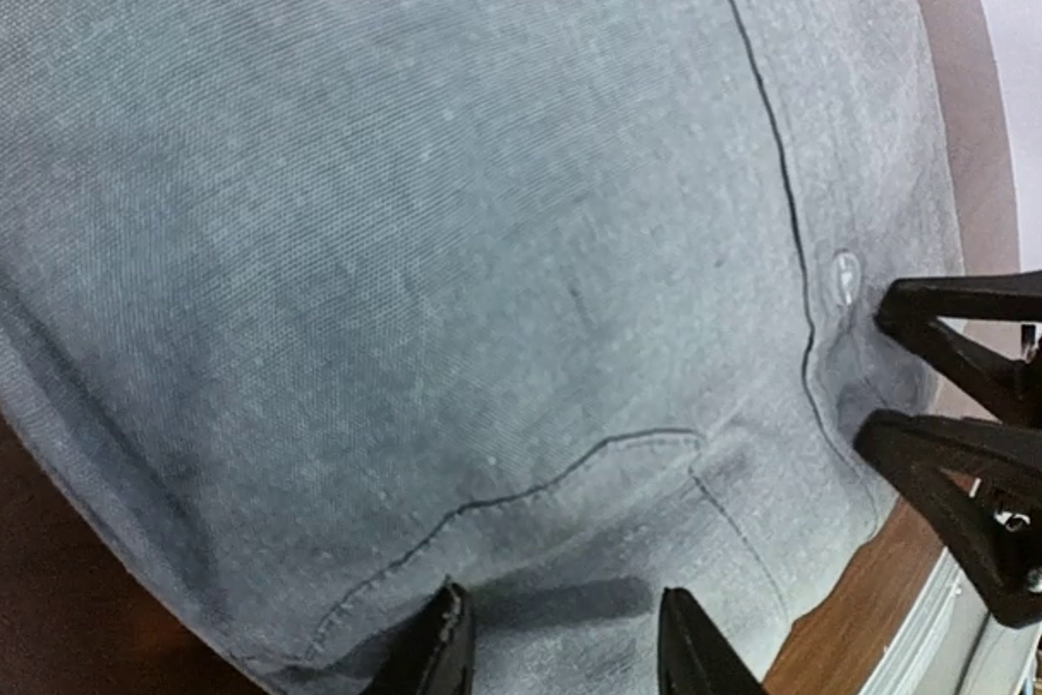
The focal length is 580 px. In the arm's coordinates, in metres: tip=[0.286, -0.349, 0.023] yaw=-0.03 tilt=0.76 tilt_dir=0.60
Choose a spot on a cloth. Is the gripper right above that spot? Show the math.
Cloth: at (454, 230)
Going straight down, the gripper lands at: (553, 607)
Gap right in the picture: about -0.020 m
Gap up in the picture: about 0.065 m
Picture right, in the arm's axes = (cos(yaw), sin(yaw)) = (cos(-0.03), sin(-0.03)) = (1.000, -0.030)
Picture up, in the arm's axes = (-sin(yaw), cos(yaw)) = (0.030, 1.000)
Move = gap right * picture right + gap up * picture up = -0.020 * (1.000, -0.030) + 0.065 * (0.030, 1.000) = (-0.018, 0.066) m
New position = tip + move = (0.286, -0.349) + (-0.018, 0.066) = (0.268, -0.283) m
Distance to move = sqrt((-0.018)^2 + 0.066^2) = 0.068 m
Lined up (within 0.02 m)? 0.068 >= 0.02, so no
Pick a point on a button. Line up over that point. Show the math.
Button: at (847, 265)
Going straight down, the gripper lands at: (553, 607)
Gap right in the picture: about 0.092 m
Gap up in the picture: about 0.067 m
Picture right, in the arm's axes = (cos(yaw), sin(yaw)) = (cos(-0.03), sin(-0.03)) = (1.000, -0.030)
Picture up, in the arm's axes = (-sin(yaw), cos(yaw)) = (0.030, 1.000)
Move = gap right * picture right + gap up * picture up = 0.092 * (1.000, -0.030) + 0.067 * (0.030, 1.000) = (0.094, 0.064) m
New position = tip + move = (0.286, -0.349) + (0.094, 0.064) = (0.380, -0.285) m
Distance to move = sqrt(0.094^2 + 0.064^2) = 0.114 m
Lined up before the move (within 0.02 m)? 0.114 >= 0.02, so no
